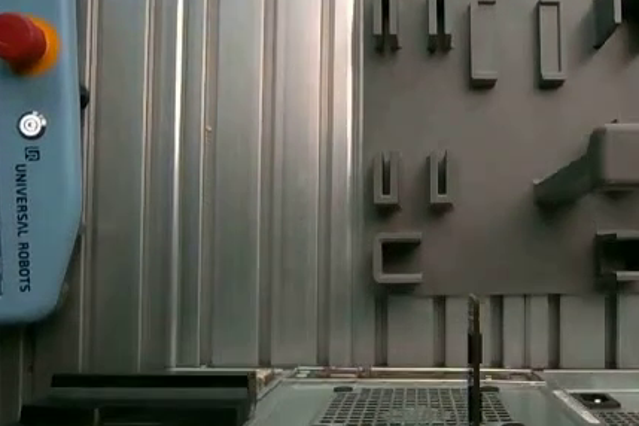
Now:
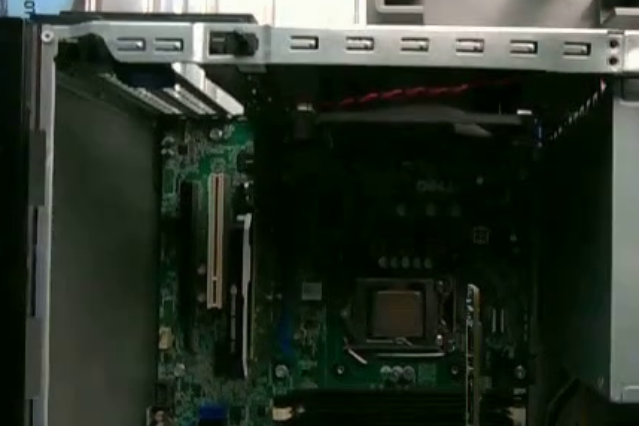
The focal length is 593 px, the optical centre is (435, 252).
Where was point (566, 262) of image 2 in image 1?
out of view
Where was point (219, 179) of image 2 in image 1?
out of view
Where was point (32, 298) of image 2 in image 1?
out of view
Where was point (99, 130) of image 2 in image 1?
out of view
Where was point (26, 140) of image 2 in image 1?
out of view
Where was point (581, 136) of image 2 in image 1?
out of view
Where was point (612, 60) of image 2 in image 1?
out of view
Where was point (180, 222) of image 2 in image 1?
out of view
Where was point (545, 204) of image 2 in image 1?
out of view
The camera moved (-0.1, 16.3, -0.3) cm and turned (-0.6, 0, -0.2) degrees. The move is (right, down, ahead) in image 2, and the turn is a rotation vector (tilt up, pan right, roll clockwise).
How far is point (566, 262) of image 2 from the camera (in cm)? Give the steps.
Same point in image 1: out of view, so can't triangulate
Depth by eye ≈ 33.3 cm
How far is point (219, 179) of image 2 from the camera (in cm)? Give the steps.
Same point in image 1: out of view, so can't triangulate
Depth by eye ≈ 37.3 cm
